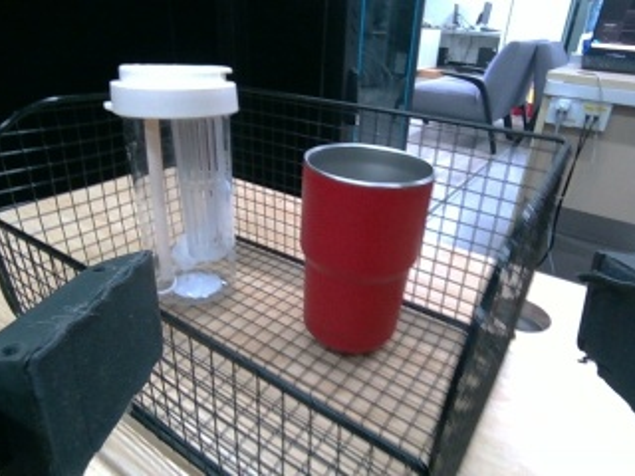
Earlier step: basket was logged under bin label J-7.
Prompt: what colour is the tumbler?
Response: The tumbler is red.

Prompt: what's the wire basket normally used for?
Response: It's normally used for holding and carrying loose items.

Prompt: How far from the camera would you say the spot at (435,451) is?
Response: 133 millimeters

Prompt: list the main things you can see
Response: There's a wire basket holding a tumbler and a clear container with a lid, with a chair and a desk in the background.

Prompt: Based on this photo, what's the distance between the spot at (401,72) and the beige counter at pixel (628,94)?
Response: 910 millimeters

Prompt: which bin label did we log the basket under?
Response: The basket was logged under bin label J-7.

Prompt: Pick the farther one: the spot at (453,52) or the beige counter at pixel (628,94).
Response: The spot at (453,52)

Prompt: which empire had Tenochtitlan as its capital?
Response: The Aztec Empire

